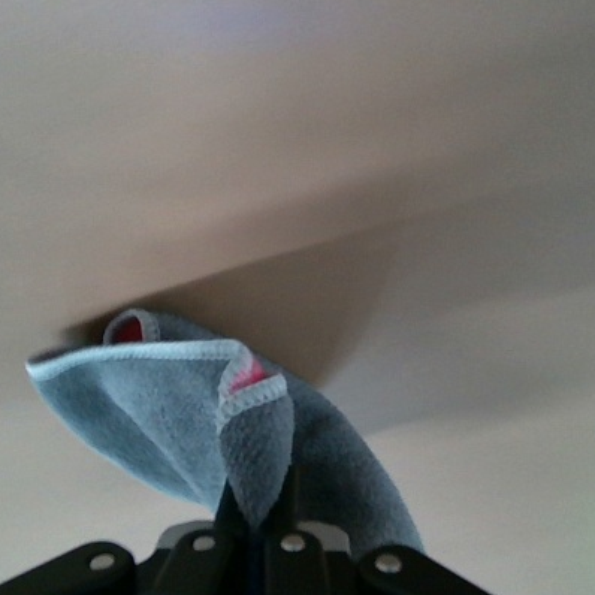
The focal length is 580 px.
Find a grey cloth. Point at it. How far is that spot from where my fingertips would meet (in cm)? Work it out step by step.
Where the fingertips would meet: pixel (266, 500), depth ~ 16.4 cm
Grey cloth: pixel (159, 405), depth ~ 18.1 cm
Forward = object depth - fingertip depth = 18.1 - 16.4 = 1.7 cm
Right of the fingertips ~ -3.5 cm
Down from the fingertips ~ -2.3 cm
Total distance = sqrt(forward**2 + right**2 + down**2) = sqrt(1.7**2 + (-3.5)**2 + (-2.3)**2) = 4.5 cm
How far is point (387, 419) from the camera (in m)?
0.246
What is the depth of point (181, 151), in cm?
16.4
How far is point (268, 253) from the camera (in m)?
0.188
